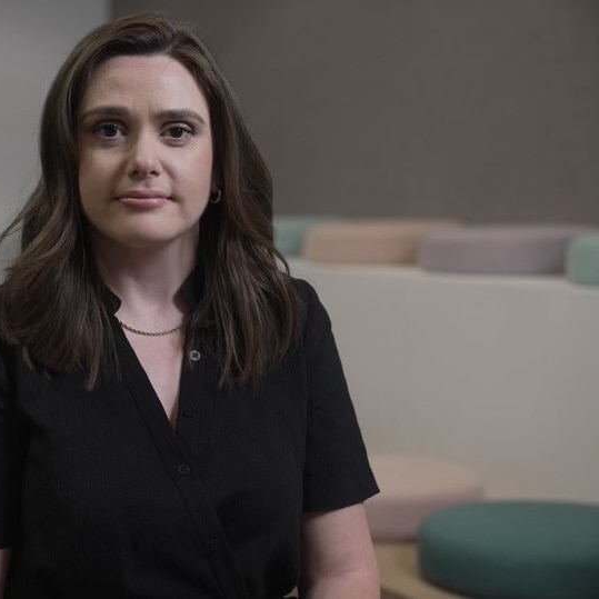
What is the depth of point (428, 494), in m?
2.549
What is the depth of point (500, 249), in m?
3.080
